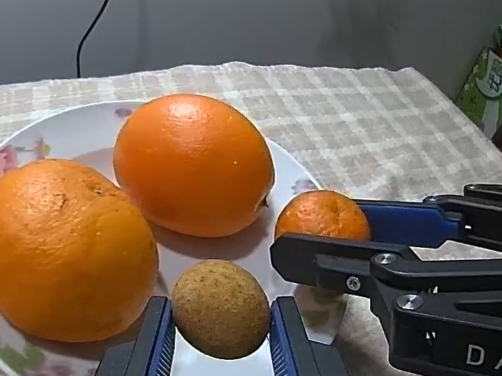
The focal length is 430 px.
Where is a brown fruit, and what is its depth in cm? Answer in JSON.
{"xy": [221, 307], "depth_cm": 10.8}
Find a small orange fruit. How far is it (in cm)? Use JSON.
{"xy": [193, 160], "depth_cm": 17.8}
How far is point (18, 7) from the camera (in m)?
0.38
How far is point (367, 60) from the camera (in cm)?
62.8
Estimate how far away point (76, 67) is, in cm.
46.2
